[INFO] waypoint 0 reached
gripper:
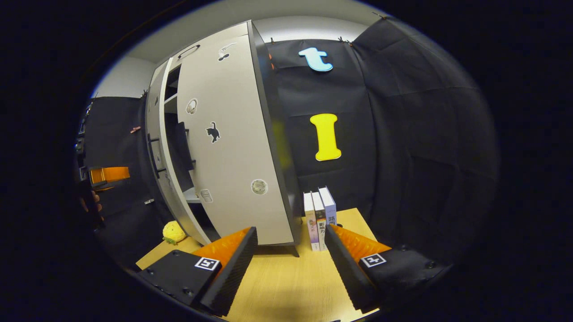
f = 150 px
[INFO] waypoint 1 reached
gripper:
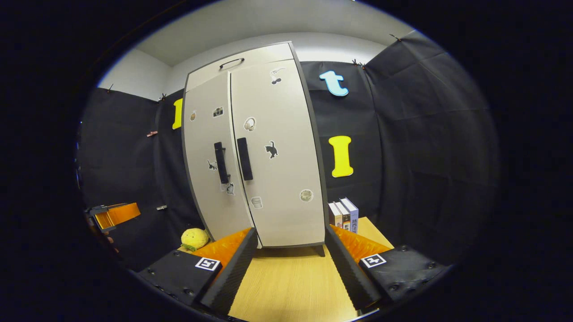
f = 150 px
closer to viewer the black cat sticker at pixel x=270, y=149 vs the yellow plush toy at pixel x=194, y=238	The black cat sticker.
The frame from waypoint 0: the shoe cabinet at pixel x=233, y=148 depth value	33.8 cm.
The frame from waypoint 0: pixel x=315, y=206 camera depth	45.6 cm.
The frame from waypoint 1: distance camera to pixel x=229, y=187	45.3 cm.
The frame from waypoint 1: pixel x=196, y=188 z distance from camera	49.1 cm.
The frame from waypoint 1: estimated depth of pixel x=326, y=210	46.2 cm.
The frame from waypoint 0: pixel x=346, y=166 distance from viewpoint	85.6 cm.
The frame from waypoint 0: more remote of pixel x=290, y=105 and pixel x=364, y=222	Pixel x=290, y=105.
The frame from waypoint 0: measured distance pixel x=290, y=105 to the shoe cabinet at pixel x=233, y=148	56.7 cm.
